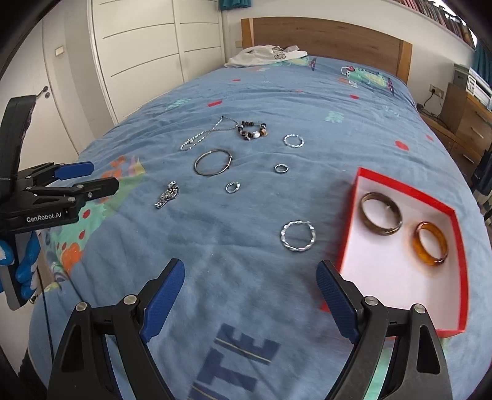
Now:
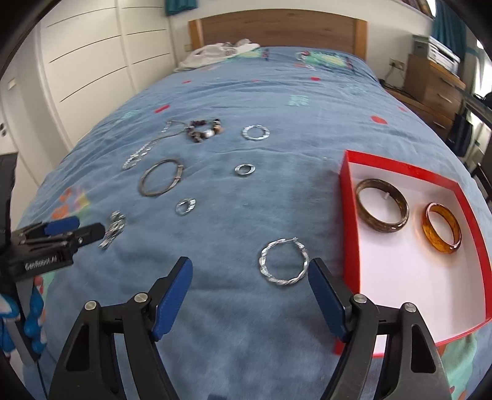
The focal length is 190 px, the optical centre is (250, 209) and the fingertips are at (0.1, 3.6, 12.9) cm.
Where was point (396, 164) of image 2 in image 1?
[400, 185]
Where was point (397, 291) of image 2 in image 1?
[376, 282]
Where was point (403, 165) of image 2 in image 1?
[407, 187]
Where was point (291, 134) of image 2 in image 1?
[321, 147]
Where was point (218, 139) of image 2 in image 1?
[262, 140]
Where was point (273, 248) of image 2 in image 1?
[292, 226]
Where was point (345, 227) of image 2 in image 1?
[345, 222]
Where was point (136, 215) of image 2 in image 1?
[190, 187]
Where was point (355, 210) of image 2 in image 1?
[354, 212]
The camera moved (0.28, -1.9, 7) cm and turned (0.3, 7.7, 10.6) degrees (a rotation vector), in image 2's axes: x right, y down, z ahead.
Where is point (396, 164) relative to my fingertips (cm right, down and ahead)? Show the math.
In image 1: (400, 185)
Lens distortion: too large to triangulate
Estimated depth ~ 17.8 cm
Right of the camera ~ 17.9 cm
Down from the camera ~ -5.5 cm
Offset = (right, down, depth) - fingertips = (17.9, -5.5, 17.8) - (0.1, 3.6, 12.9) = (17.8, -9.1, 4.9) cm
If I closed now, would that point be between the fingertips? no
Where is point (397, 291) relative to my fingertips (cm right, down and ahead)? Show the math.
In image 1: (376, 282)
Lens distortion: too large to triangulate
Estimated depth ~ 12.3 cm
Right of the camera ~ 13.4 cm
Down from the camera ~ 7.4 cm
Offset = (right, down, depth) - fingertips = (13.4, 7.4, 12.3) - (0.1, 3.6, 12.9) = (13.3, 3.8, -0.6) cm
If I closed now, would that point be between the fingertips? no
